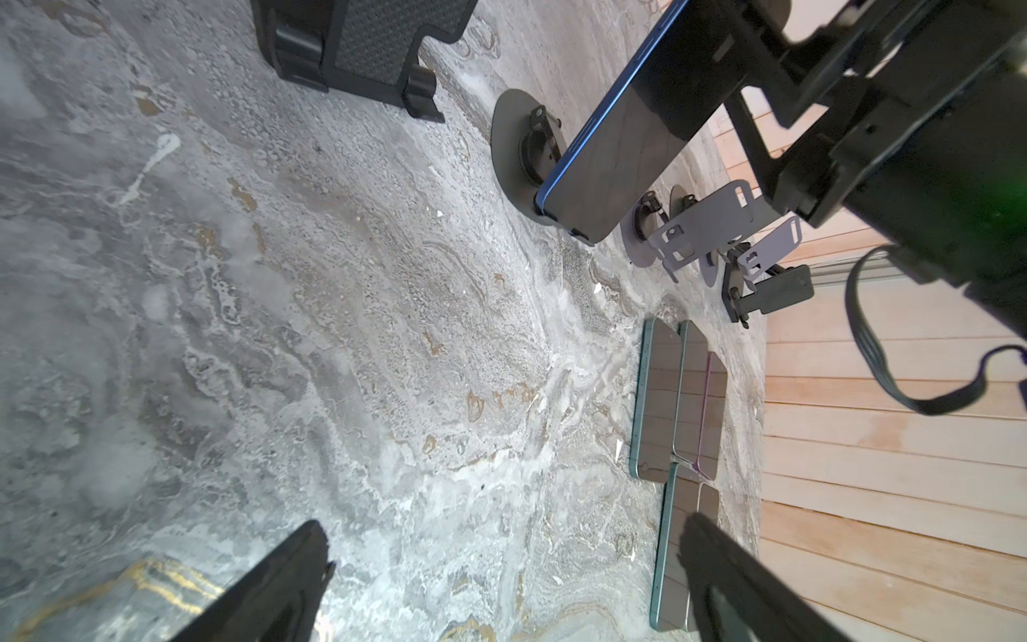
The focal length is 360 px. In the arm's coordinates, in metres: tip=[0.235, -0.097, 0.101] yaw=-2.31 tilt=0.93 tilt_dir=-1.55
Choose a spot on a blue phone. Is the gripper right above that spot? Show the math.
Blue phone: at (682, 72)
Where the gripper would land: (364, 470)
Error right in the image ≈ 0.103 m
Error up in the image ≈ 0.175 m
Image right, in the arm's axes = (cos(yaw), sin(yaw)) = (cos(-2.31), sin(-2.31)) = (-0.674, -0.739)
Image up, in the arm's axes = (-sin(yaw), cos(yaw)) = (0.739, -0.674)
Move = error right × image right + error up × image up = 0.103 × (-0.674, -0.739) + 0.175 × (0.739, -0.674) = (0.060, -0.194) m
Goal = tip + move = (0.235, -0.097) + (0.060, -0.194) = (0.295, -0.291) m
Distance to move = √(0.060² + (-0.194)²) = 0.203 m
Lined up (within 0.02 m)? 0.203 ≥ 0.02, so no
